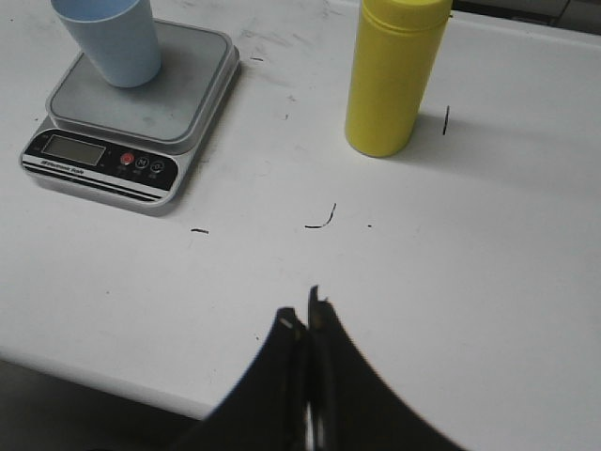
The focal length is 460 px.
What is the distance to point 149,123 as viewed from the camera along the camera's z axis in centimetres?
41.4

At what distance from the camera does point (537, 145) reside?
0.447 metres

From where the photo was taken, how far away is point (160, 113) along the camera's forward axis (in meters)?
0.419

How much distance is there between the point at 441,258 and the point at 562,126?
19.8cm

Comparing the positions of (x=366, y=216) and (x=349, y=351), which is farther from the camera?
(x=366, y=216)

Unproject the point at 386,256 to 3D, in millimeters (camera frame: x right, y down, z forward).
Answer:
(75, 36, 390)

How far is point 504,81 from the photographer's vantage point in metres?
0.487

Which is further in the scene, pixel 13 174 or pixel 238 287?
pixel 13 174

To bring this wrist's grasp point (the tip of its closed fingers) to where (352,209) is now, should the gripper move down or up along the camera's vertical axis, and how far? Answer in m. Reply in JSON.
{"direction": "up", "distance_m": 0.037}

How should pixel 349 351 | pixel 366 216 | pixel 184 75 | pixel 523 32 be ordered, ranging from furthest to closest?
pixel 523 32, pixel 184 75, pixel 366 216, pixel 349 351

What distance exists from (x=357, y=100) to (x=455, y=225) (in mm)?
139

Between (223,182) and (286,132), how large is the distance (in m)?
0.083

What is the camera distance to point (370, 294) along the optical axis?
37.4 centimetres

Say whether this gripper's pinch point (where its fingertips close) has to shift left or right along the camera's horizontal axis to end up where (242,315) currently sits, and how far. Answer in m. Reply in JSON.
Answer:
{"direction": "left", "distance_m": 0.047}

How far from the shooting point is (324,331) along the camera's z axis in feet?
0.317

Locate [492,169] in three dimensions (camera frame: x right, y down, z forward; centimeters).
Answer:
(18.1, -4.2, 43.3)

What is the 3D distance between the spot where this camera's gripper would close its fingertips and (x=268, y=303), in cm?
25.9

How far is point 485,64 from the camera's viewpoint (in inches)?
19.64

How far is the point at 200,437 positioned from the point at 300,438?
1.5 cm

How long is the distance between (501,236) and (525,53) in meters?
0.234

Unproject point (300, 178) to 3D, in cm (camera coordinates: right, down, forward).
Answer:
(0.2, -3.3, 42.9)

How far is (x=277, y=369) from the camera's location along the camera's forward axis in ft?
0.270

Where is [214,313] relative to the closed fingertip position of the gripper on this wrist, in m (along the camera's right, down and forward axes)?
(-0.069, 0.046, 0.251)

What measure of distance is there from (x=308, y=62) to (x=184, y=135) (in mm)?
174

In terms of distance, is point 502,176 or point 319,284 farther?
point 502,176

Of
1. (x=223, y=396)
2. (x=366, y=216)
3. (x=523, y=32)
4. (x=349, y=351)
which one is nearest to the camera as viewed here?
(x=349, y=351)

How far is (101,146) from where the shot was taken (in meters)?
0.421
